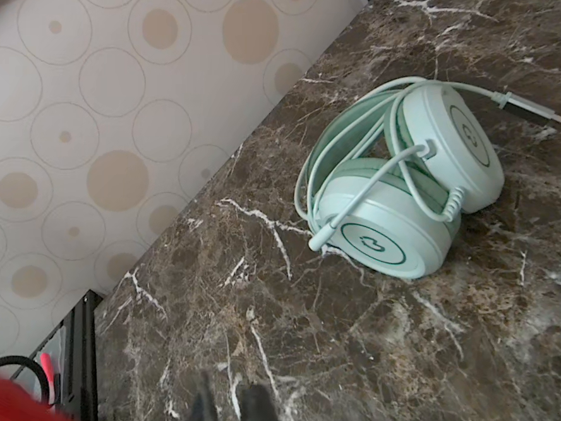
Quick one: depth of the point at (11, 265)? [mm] 681 mm from the camera.
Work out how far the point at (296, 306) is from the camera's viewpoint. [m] Its depth is about 0.426 m.
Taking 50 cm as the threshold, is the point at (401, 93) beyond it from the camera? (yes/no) No
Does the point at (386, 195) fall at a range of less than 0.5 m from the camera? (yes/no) Yes
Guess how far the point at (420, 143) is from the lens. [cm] Estimated at 31.1 cm.
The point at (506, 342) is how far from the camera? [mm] About 301 mm.
